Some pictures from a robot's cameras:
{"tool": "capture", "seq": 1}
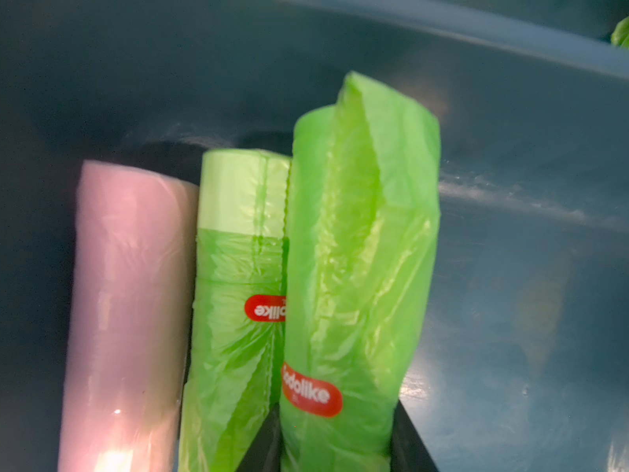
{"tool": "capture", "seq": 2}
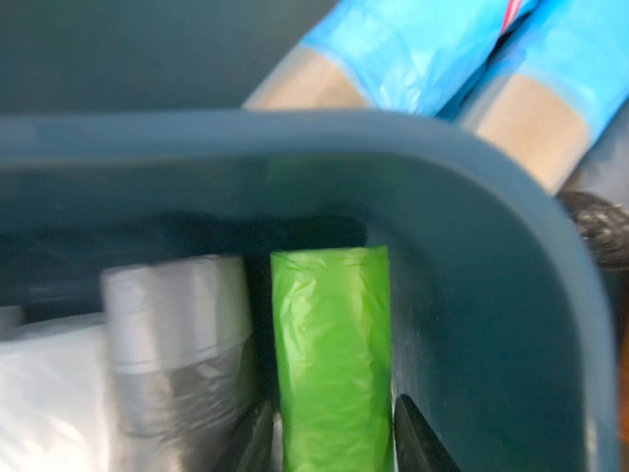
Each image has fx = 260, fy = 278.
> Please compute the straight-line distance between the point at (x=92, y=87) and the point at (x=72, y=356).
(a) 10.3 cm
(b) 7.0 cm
a
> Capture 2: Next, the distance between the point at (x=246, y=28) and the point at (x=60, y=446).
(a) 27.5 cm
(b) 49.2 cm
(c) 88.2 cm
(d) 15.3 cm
d
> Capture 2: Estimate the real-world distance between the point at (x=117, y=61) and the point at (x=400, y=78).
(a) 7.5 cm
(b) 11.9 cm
b
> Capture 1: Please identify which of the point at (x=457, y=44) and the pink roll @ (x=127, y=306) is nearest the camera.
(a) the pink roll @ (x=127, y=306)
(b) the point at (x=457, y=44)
b
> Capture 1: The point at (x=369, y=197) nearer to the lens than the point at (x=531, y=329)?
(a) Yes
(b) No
a
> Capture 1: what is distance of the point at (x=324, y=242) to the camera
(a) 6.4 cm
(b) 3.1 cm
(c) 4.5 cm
a
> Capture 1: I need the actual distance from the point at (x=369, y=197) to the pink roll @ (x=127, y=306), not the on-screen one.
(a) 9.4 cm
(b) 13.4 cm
a
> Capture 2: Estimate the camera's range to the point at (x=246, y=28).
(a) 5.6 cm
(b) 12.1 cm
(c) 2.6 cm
b
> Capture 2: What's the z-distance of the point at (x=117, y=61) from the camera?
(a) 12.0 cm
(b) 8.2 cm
a
